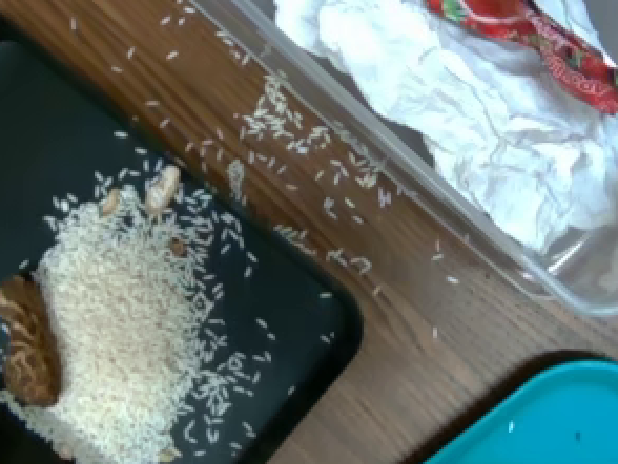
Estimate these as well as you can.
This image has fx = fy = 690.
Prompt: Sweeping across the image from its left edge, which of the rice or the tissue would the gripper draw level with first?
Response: The rice.

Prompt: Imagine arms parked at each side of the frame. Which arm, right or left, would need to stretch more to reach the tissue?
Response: Left.

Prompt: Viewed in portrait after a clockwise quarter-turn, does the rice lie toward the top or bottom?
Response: Top.

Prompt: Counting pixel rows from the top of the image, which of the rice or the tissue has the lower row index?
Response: The tissue.

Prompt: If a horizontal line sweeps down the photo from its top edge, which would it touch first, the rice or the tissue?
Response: The tissue.

